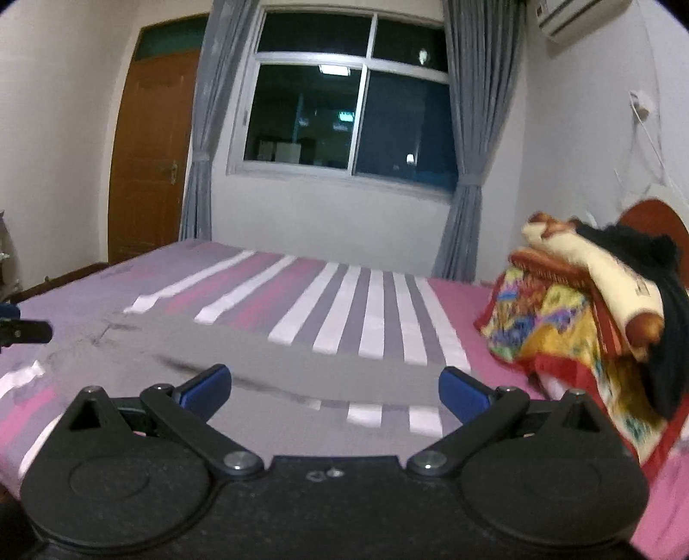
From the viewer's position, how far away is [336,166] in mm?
2101

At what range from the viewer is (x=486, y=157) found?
184.8 cm

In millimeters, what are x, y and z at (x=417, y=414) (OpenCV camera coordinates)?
(136, 202, 507)

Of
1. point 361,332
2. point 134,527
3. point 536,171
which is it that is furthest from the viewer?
point 536,171

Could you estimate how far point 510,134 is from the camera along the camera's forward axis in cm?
183.7

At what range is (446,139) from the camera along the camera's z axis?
1960 mm

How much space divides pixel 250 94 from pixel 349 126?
784mm

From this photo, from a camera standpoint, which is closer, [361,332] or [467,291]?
[361,332]

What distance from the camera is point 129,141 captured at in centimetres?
201.2

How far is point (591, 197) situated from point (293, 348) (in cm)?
146.3

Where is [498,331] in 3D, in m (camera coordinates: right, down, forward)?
(0.442, 0.098, 0.801)

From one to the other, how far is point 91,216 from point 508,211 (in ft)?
11.005

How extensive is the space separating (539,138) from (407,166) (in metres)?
0.963

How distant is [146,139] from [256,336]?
2317 millimetres

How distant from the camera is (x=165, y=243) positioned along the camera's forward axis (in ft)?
7.299

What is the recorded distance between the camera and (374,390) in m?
0.559

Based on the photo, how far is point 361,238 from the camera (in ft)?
7.067

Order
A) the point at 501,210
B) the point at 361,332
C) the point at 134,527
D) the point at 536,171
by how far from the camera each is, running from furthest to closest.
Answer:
1. the point at 501,210
2. the point at 536,171
3. the point at 361,332
4. the point at 134,527

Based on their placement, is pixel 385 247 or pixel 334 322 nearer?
pixel 334 322

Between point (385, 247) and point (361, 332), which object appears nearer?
point (361, 332)

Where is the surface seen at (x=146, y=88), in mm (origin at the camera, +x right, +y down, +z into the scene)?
(-1588, -1721, 1878)

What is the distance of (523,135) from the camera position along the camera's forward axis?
181.4 cm

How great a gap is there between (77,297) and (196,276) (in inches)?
17.08
